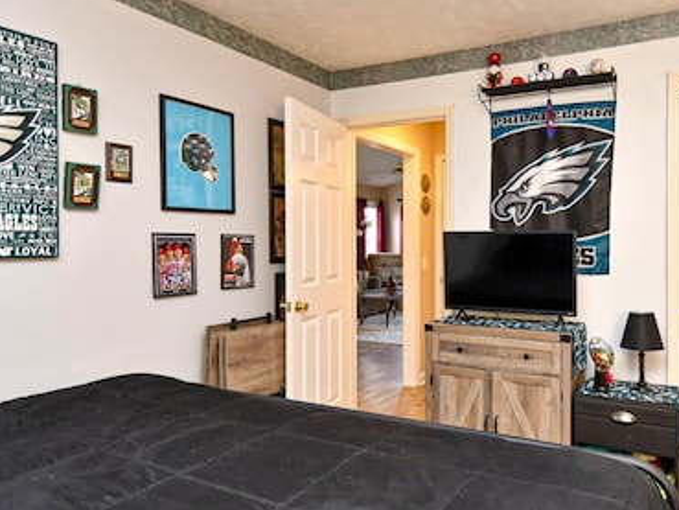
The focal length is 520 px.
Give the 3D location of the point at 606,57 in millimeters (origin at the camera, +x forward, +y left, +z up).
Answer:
(2801, -1552, 1146)

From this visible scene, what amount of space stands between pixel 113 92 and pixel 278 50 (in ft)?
4.07

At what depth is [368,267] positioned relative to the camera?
10.1 m

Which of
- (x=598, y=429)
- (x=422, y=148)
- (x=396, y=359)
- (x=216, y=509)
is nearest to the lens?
(x=216, y=509)

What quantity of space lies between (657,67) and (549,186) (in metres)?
0.87

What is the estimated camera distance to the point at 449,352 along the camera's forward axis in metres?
2.88

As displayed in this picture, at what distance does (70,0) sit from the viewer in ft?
8.09

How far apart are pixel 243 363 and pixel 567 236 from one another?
1.93 meters

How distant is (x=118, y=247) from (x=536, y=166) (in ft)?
7.58

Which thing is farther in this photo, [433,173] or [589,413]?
[433,173]

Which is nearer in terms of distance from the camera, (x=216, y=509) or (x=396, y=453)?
(x=216, y=509)

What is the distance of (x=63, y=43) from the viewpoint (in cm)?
244

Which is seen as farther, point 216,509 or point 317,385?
point 317,385

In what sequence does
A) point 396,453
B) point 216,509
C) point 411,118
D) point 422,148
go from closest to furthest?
point 216,509, point 396,453, point 411,118, point 422,148

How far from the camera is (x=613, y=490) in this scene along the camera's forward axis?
1.02 metres

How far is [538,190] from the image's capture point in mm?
3028

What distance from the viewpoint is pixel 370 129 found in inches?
157

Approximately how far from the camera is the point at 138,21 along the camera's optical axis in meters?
2.72

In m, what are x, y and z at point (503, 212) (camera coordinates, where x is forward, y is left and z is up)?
(3.16, -1.05, 0.27)

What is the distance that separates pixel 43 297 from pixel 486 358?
2.07m

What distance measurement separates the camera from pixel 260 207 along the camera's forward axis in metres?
3.37

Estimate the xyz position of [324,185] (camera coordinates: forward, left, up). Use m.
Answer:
(3.48, 0.07, 0.46)

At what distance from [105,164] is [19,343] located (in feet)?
2.76
